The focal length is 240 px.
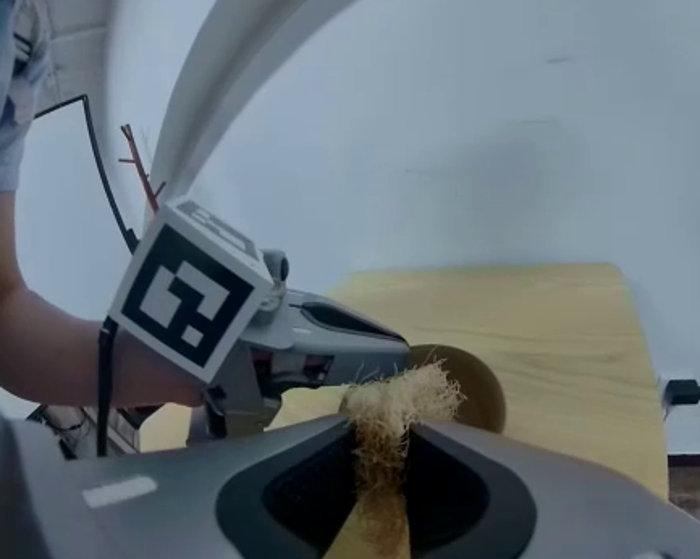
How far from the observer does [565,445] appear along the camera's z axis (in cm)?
11.2

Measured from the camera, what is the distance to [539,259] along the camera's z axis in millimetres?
352

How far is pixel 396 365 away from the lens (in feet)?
0.579

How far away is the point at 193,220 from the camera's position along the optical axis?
4.20 inches

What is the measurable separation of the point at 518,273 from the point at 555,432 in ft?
0.939

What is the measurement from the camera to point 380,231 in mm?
553

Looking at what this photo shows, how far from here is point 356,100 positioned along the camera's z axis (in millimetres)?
439

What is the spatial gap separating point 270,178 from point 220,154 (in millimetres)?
313

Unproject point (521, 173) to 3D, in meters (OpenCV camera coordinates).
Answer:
(0.269, -0.176, 0.321)

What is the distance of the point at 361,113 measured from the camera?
447 mm

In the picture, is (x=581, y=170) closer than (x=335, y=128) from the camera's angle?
Yes

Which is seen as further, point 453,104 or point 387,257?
point 387,257

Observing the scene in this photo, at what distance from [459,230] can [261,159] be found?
612mm

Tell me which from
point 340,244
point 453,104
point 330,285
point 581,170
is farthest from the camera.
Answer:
point 330,285

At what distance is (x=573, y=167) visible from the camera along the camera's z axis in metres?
0.264

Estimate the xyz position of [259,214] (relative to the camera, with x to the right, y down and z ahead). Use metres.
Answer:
(-0.320, -0.231, 0.841)

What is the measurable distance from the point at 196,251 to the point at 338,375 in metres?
0.112

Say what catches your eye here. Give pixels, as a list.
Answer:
- scrubber (395, 399)
- bowl (482, 386)
